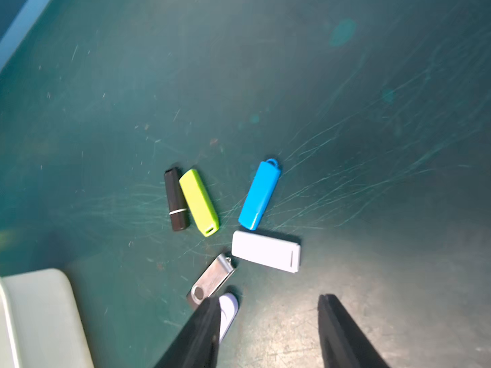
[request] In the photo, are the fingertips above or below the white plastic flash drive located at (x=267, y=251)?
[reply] The fingertips appear below the white plastic flash drive located at (x=267, y=251) in the photo.
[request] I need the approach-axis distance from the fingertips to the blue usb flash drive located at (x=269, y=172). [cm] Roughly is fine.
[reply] 10 cm along the approach axis.
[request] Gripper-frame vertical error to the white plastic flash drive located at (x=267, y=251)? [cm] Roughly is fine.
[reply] The gripper should go 4 cm down.
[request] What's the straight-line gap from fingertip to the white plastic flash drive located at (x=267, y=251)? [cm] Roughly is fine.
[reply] 9 cm.
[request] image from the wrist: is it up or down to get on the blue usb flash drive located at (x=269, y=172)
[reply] I'd say up.
